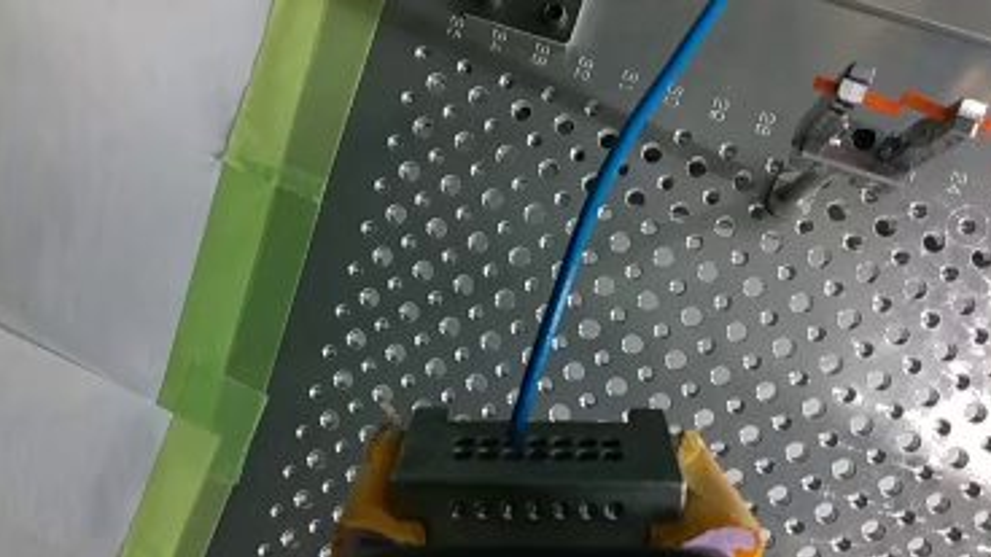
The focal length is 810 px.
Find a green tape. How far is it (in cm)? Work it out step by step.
Pixel: (281, 149)
Edge pixels: (184, 308), (282, 337)
Size in pixels = √((282 − 184)² + (337 − 308)²) = 102 px
Real size ≈ 5.0 cm
Distance = focal length × real size ÷ size in pixels = 810 × 5.0 ÷ 102 = 39.7 cm
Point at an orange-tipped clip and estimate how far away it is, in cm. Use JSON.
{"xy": [962, 122], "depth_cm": 17.6}
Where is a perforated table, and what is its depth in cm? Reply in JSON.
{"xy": [828, 404], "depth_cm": 34.3}
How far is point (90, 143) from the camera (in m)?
0.388
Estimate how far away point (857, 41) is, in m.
0.332
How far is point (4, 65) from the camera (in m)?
0.393
